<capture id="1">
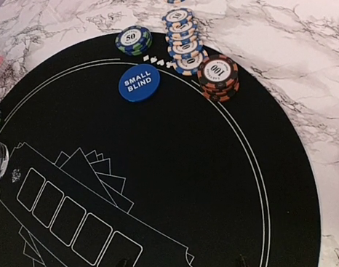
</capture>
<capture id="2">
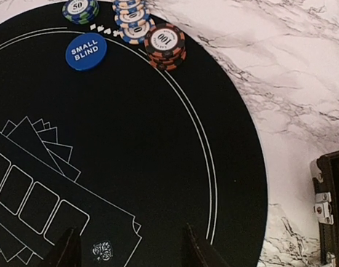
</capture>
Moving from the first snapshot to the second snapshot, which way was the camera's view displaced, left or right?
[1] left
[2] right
[2] right
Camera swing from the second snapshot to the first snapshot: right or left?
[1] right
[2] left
[2] left
